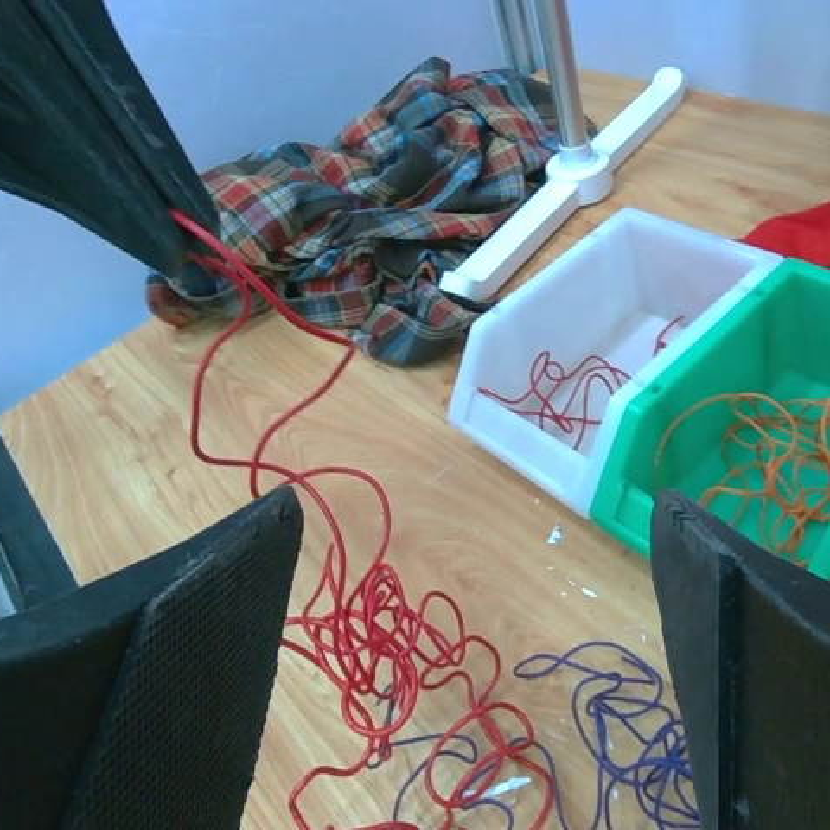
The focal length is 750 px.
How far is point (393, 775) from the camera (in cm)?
35.1
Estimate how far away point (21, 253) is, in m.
0.65
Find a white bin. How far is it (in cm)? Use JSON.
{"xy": [652, 275], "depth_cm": 50.4}
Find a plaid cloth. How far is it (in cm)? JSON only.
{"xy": [358, 215], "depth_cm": 59.2}
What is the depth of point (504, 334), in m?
0.45
